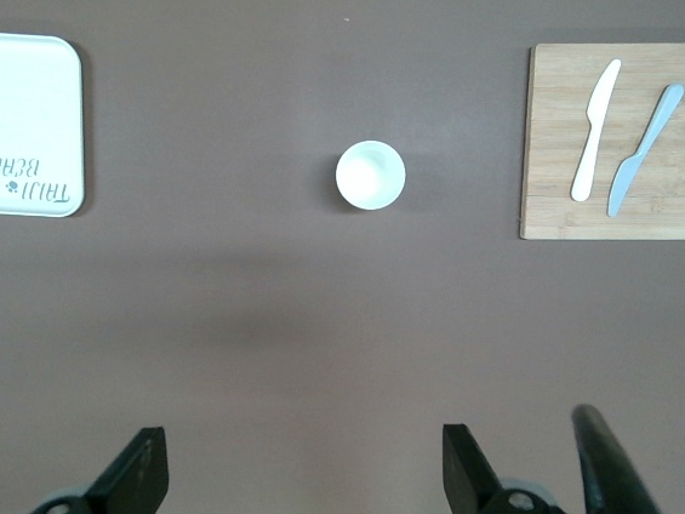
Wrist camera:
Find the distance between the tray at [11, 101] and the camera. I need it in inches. about 23.0 in
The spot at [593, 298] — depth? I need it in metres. about 0.629 m
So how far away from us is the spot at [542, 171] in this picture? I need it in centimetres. about 59.3 cm
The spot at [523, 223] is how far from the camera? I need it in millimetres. about 605 mm
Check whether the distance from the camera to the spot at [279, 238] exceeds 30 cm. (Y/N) Y
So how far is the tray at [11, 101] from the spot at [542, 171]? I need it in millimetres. about 677 mm
